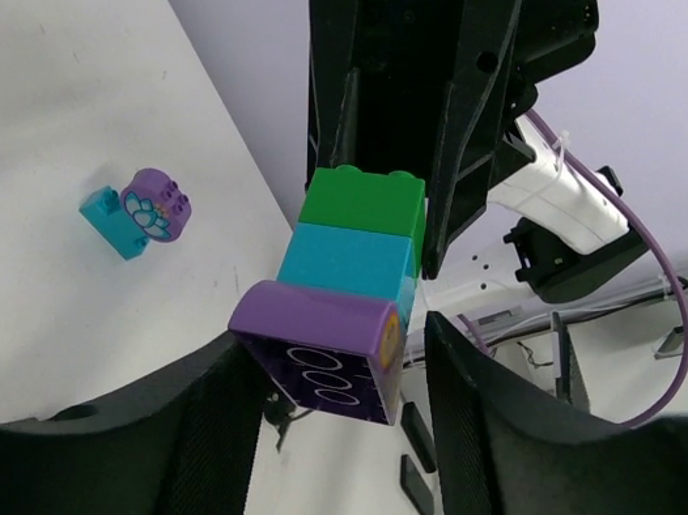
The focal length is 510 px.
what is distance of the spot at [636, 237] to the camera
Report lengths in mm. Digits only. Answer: 457
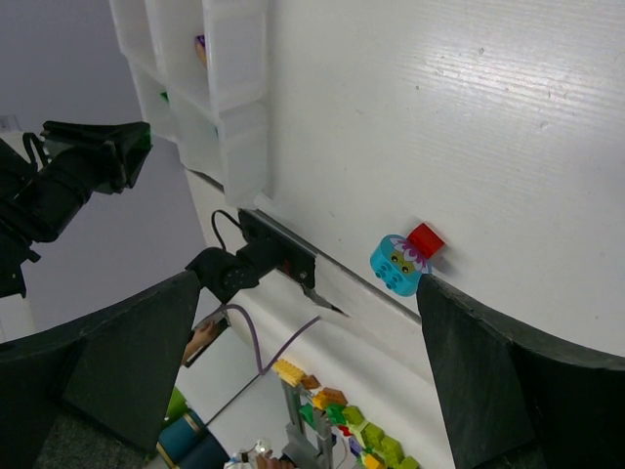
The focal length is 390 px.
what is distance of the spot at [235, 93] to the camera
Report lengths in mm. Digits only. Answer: 451
